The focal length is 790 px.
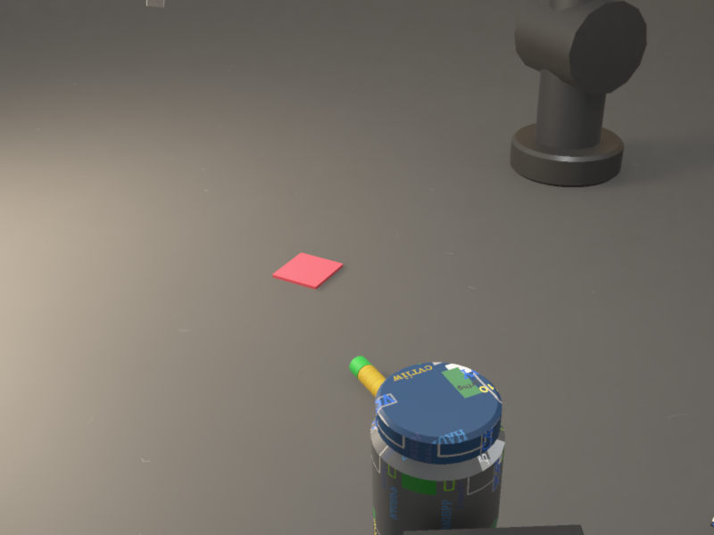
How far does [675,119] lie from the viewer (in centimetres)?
102.2

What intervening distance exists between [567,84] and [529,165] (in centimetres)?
9.3

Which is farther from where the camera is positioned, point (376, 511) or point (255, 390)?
point (255, 390)

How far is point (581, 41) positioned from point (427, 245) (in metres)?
0.25

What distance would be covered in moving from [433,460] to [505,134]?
2.383 feet

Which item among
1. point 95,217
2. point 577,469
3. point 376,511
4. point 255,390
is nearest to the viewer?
point 376,511

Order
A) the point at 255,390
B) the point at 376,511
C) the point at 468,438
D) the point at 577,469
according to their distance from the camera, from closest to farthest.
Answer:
the point at 468,438, the point at 376,511, the point at 577,469, the point at 255,390

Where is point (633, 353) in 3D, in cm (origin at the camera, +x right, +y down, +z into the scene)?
(20.4, 6.4, 58.0)

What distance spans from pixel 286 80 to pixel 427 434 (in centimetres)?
98.0

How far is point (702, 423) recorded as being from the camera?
51.2cm

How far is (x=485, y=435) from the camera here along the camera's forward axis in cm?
32.7

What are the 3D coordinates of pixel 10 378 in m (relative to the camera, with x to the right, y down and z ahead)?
(-0.253, 0.081, 0.574)

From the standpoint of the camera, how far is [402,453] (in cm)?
33.1

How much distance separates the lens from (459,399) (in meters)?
0.34

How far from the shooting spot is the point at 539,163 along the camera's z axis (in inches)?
33.07

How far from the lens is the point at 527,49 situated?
833 mm

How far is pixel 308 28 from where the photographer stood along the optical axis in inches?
60.42

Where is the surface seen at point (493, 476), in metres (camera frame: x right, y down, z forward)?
(0.059, 0.091, 0.341)

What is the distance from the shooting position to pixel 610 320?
24.37 inches

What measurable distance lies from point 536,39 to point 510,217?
19.0 cm

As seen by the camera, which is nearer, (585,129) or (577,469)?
(577,469)

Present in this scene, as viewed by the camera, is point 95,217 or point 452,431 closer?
point 452,431

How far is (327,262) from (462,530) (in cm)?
40.7
